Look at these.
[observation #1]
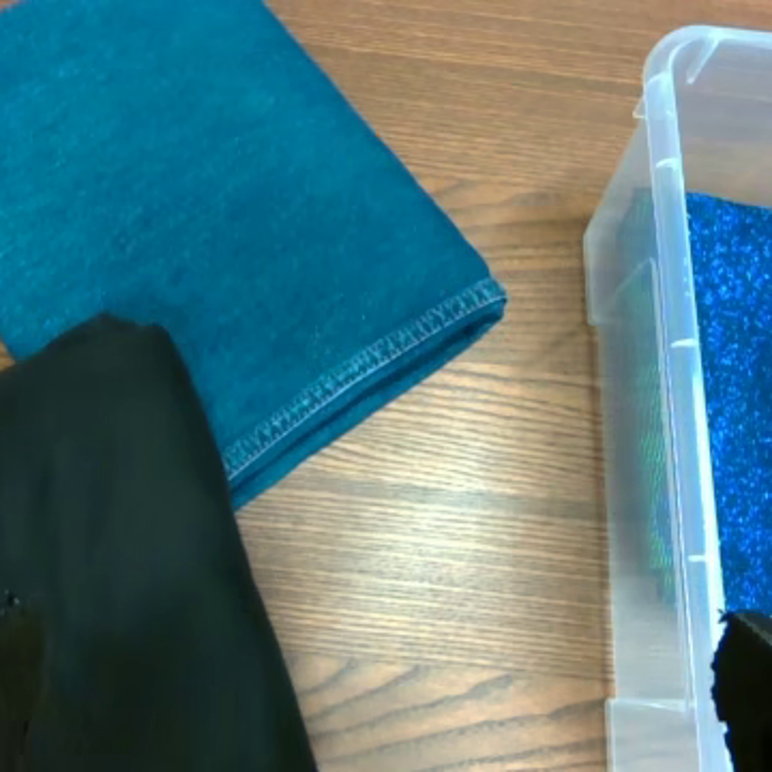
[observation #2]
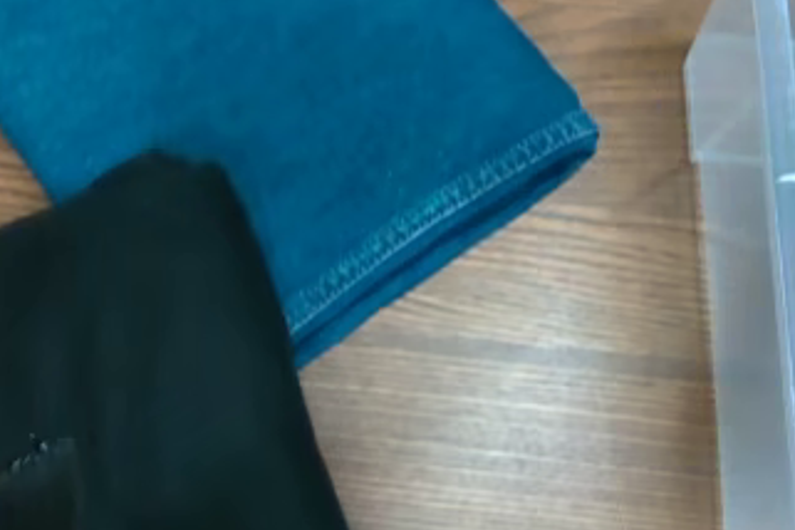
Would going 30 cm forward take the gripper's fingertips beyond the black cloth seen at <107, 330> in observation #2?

Yes.

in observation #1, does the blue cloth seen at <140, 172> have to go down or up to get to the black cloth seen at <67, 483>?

Down.

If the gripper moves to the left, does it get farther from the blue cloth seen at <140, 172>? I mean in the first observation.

No.

